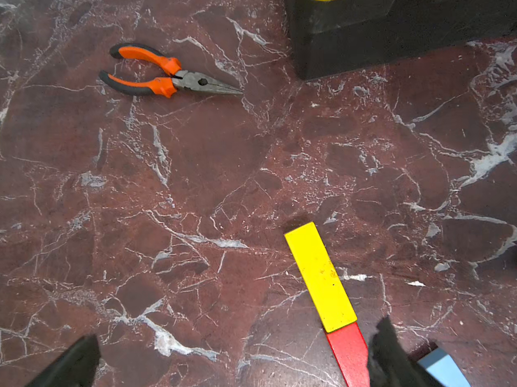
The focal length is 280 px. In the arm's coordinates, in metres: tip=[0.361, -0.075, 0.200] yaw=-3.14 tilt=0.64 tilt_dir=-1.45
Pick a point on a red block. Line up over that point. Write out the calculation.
Red block: pixel (348, 346)
Spot straight below the gripper: (248, 276)
Error right in the picture ≈ 0.088 m
Error up in the picture ≈ -0.054 m
Picture right, in the arm's axes = (cos(yaw), sin(yaw)) = (cos(-3.14), sin(-3.14)) = (-1.000, -0.002)
Picture up, in the arm's axes = (-sin(yaw), cos(yaw)) = (0.002, -1.000)
Move = error right × picture right + error up × picture up = 0.088 × (-1.000, -0.002) + (-0.054) × (0.002, -1.000) = (-0.088, 0.054) m
Goal = tip + move = (0.361, -0.075) + (-0.088, 0.054) = (0.273, -0.021) m
Length of the move = √((-0.088)² + 0.054²) = 0.103 m
Lined up before the move (within 0.02 m)? 0.103 ≥ 0.02, so no
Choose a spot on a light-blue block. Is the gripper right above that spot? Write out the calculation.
Light-blue block: pixel (439, 364)
Spot straight below the gripper: (248, 276)
Error right in the picture ≈ 0.162 m
Error up in the picture ≈ -0.065 m
Picture right, in the arm's axes = (cos(yaw), sin(yaw)) = (cos(-3.14), sin(-3.14)) = (-1.000, -0.002)
Picture up, in the arm's axes = (-sin(yaw), cos(yaw)) = (0.002, -1.000)
Move = error right × picture right + error up × picture up = 0.162 × (-1.000, -0.002) + (-0.065) × (0.002, -1.000) = (-0.162, 0.065) m
Goal = tip + move = (0.361, -0.075) + (-0.162, 0.065) = (0.199, -0.010) m
Length of the move = √((-0.162)² + 0.065²) = 0.175 m
Lined up (within 0.02 m)? 0.175 ≥ 0.02, so no
